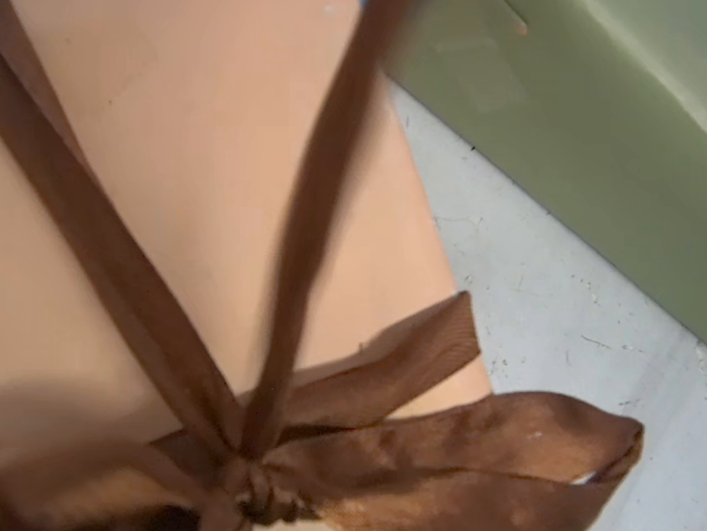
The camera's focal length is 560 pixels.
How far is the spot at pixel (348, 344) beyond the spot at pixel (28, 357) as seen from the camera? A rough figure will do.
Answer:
Roughly 2 cm.
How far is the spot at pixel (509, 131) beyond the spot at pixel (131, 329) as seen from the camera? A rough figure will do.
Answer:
Roughly 10 cm.
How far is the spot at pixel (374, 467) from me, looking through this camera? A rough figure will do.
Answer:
Roughly 10 cm.
